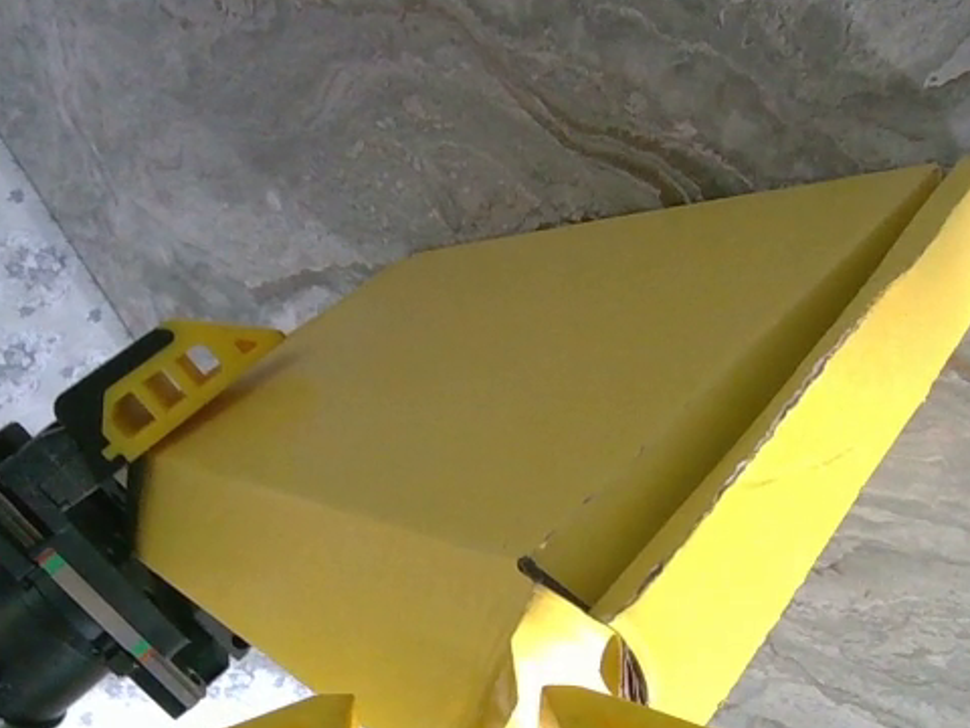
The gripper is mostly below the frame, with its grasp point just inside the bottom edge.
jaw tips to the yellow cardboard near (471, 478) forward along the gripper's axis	4.6 centimeters.
